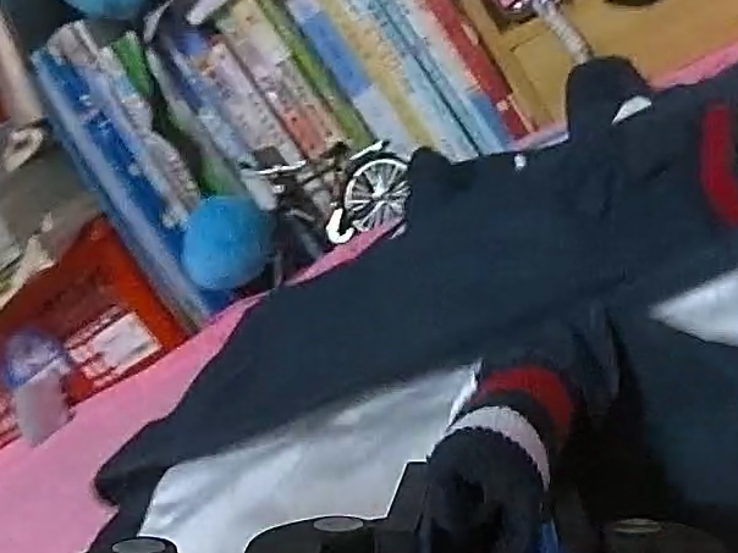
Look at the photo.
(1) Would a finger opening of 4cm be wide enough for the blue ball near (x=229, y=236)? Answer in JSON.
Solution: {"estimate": false}
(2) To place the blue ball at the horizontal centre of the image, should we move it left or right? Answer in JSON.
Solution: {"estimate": "right"}
